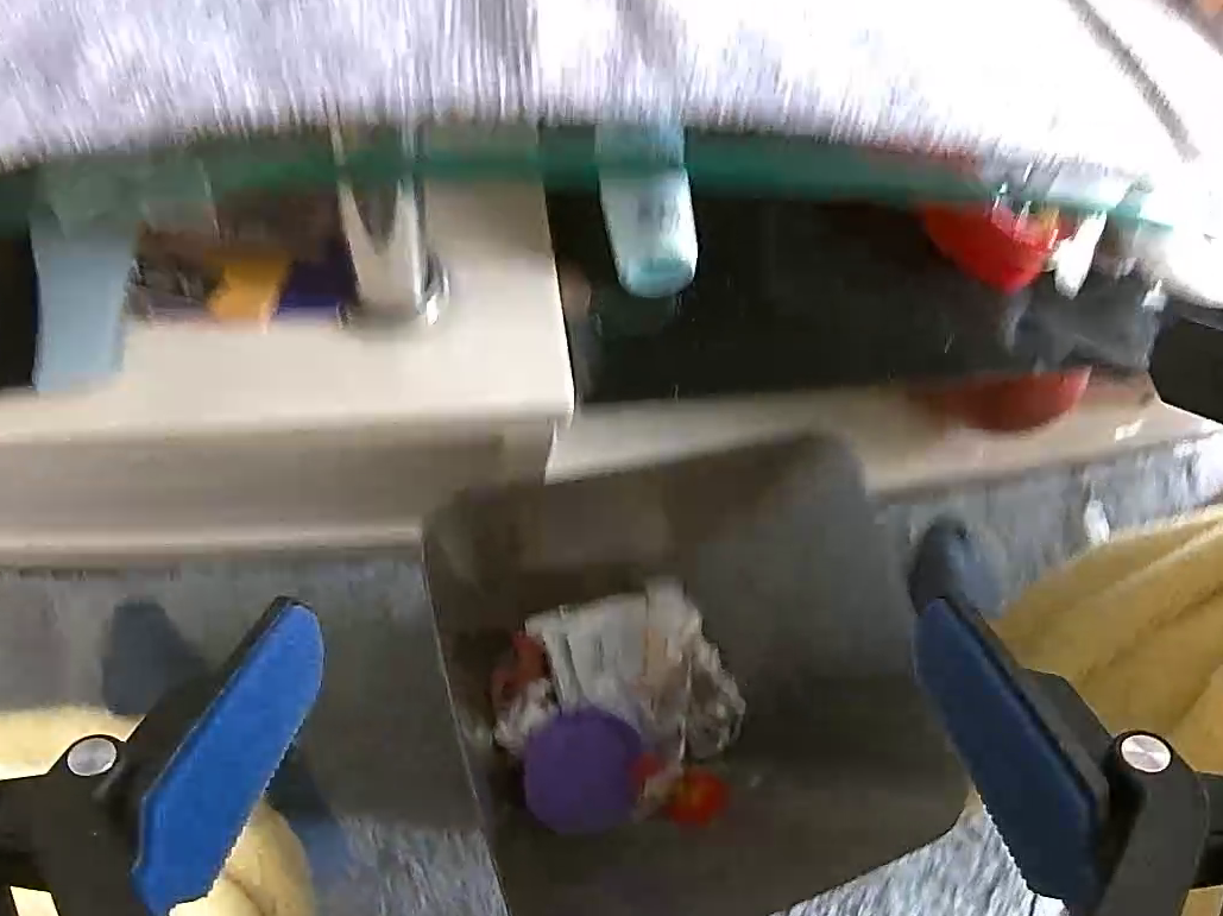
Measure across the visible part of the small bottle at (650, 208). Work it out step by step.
True size ≈ 4.2 cm
Endpoints: (604, 214), (691, 203)
Apparent size = sqrt((691 - 604)^2 + (214 - 203)^2) = 88 px
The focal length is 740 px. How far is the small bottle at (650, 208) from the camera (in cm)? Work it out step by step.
Depth = focal length * true size / apparent size = 740 * 4.2 / 88 = 35.3 cm
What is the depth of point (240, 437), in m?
0.28
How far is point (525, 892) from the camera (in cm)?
21.5
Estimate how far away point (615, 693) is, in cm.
42.1
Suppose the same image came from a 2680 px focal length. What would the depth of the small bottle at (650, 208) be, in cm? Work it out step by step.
Depth = focal length * true size / apparent size = 2680 * 4.2 / 88 = 127.9 cm
